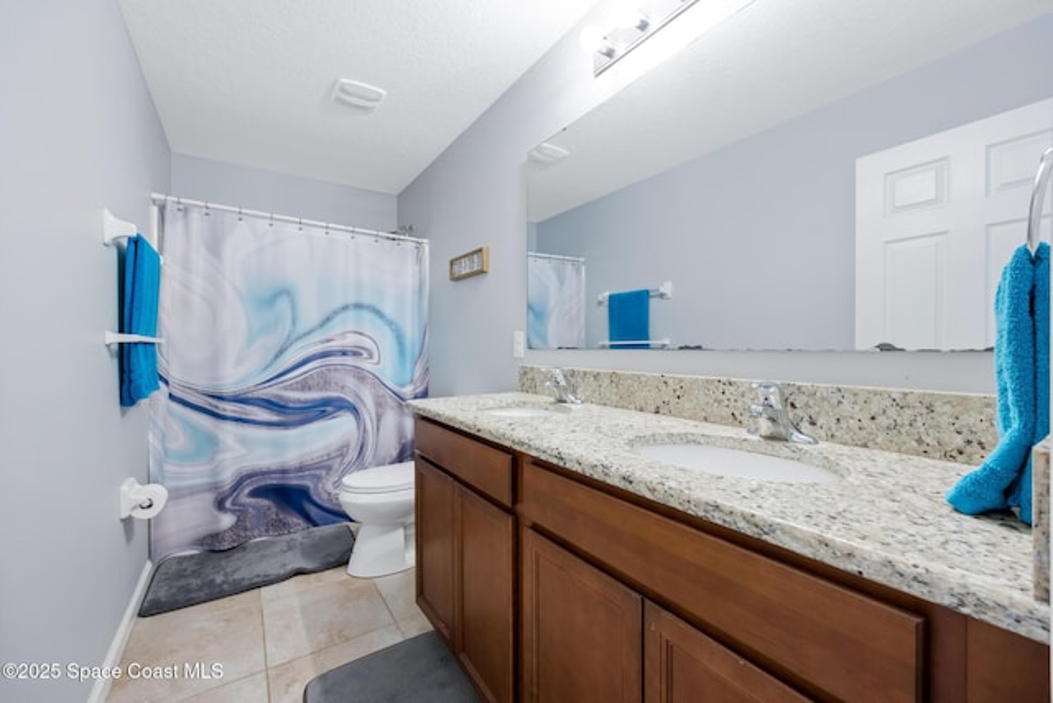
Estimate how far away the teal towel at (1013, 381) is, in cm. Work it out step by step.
Edge pixels: (1041, 241), (986, 514)
True size ~ 33.2 cm
Size in the image = sqrt((1041 - 986)**2 + (514 - 241)**2) = 278 px
Focal length ~ 430 px
Distance from the camera = focal length * true size / size in the image = 430 * 33.2 / 278 = 51.4 cm
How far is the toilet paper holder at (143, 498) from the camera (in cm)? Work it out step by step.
Edge pixels: (119, 498), (167, 498)
True size ~ 17.2 cm
Size in the image = 167 - 119 = 48 px
Distance from the camera = focal length * true size / size in the image = 430 * 17.2 / 48 = 154.1 cm
